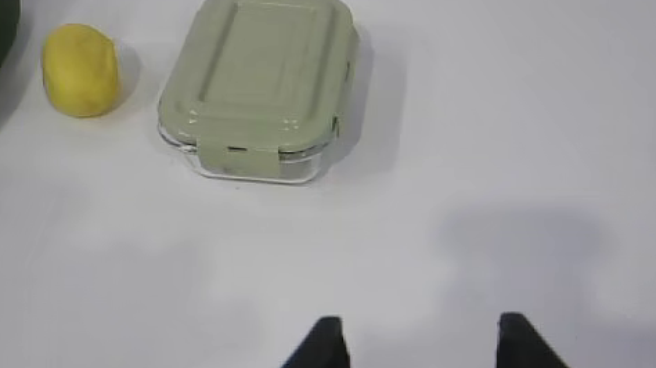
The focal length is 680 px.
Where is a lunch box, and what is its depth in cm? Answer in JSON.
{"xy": [259, 79], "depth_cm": 41.2}
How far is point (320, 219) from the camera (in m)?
0.423
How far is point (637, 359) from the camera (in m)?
0.379
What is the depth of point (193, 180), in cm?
43.4
